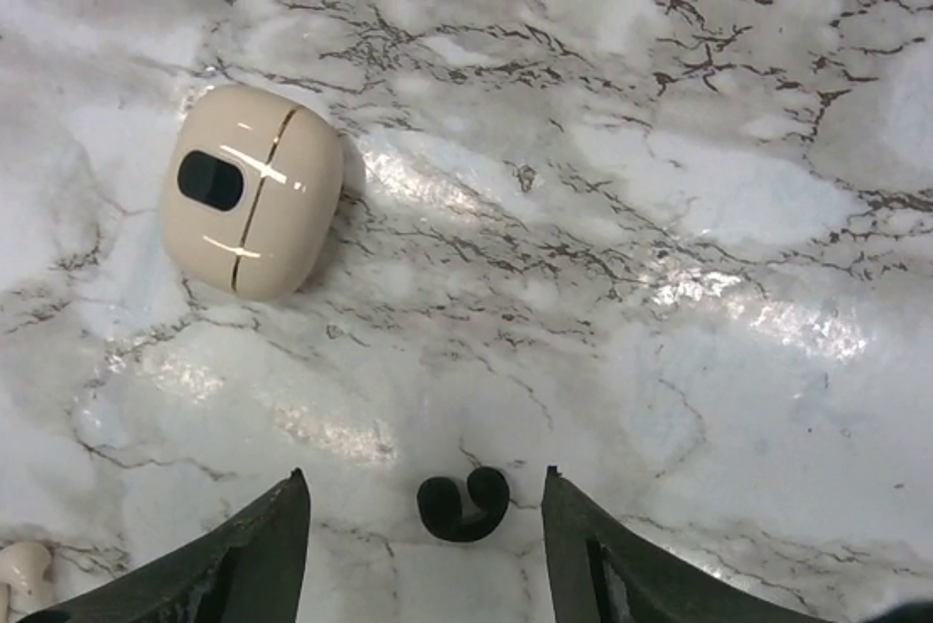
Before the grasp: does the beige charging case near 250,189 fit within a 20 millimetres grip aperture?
No

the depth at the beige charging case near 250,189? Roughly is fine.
168 millimetres

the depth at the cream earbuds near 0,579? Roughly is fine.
212 millimetres

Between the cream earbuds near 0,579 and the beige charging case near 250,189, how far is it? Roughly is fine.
153 millimetres

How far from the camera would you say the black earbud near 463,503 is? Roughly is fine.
200 millimetres

